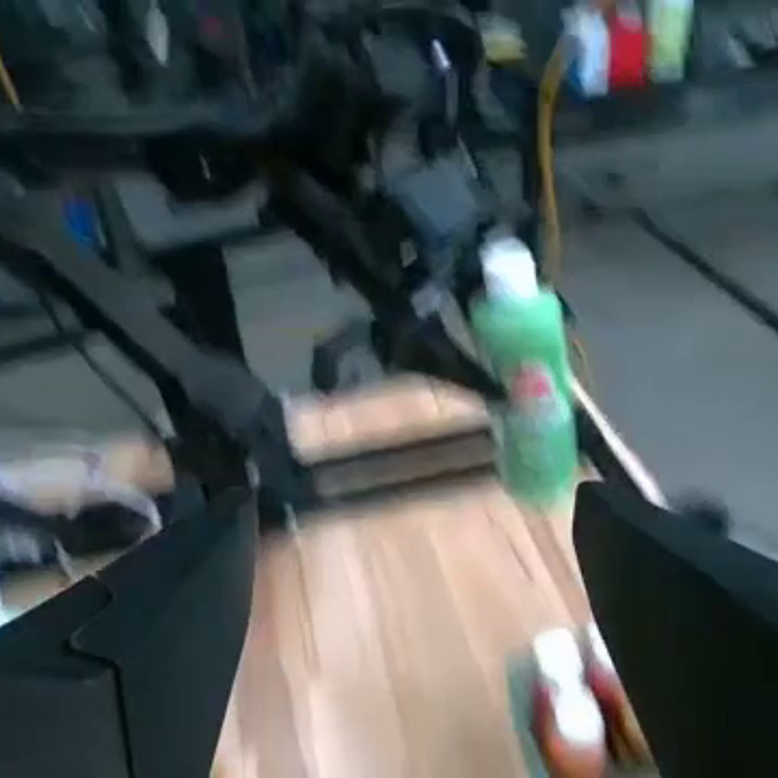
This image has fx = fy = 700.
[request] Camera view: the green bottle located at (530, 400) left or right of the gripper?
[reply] Right for the green bottle located at (530, 400).
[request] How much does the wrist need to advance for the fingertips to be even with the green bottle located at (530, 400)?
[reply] Around 0.287 meters forward.
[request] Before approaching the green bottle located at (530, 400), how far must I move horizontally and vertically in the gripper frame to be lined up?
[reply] It's 0.087 meters right and 0.096 meters down in the gripper's frame.
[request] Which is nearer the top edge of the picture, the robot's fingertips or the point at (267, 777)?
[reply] The robot's fingertips are nearer the top of the picture than the point at (267, 777).
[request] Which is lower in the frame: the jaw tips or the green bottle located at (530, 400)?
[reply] The jaw tips are lower in the frame.
